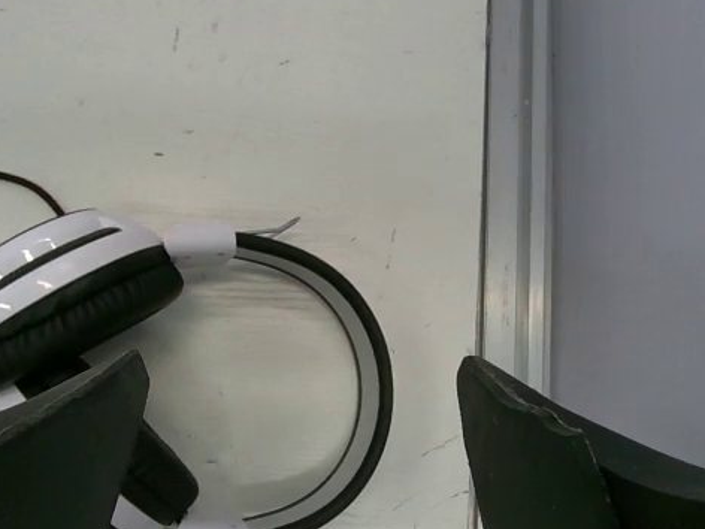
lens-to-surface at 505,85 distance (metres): 0.389
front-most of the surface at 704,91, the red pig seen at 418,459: Not in this picture
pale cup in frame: NO
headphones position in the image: 58,281
